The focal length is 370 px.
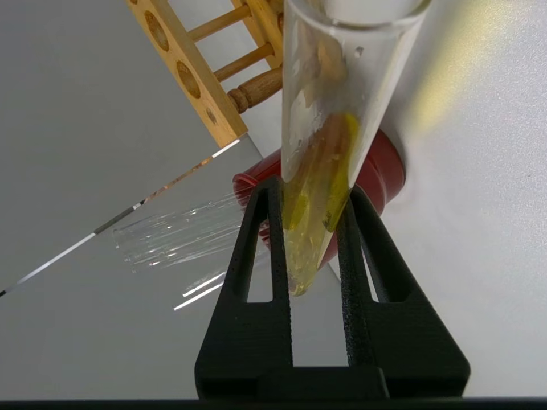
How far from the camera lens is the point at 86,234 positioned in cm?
37.9

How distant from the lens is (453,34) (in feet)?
0.52

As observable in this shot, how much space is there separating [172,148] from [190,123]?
35mm

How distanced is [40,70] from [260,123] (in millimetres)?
219

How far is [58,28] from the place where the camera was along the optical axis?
1.178 feet

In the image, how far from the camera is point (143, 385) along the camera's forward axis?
0.41 m

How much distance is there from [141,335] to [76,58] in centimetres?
29.6

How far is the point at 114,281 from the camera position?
390mm

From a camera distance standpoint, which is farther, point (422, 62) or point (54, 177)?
point (54, 177)

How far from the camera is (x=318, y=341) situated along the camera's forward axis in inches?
18.70

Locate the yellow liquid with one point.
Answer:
(318, 211)

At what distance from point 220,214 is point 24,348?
0.774ft

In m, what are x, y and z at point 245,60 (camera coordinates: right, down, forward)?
(-0.018, -0.096, 0.245)

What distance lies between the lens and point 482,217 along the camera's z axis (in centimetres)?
20.8

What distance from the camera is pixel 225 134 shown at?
0.21m

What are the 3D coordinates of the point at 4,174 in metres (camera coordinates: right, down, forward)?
(-0.257, -0.029, 0.351)

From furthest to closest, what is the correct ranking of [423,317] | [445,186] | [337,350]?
[337,350], [445,186], [423,317]

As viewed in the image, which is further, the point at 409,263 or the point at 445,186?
the point at 409,263
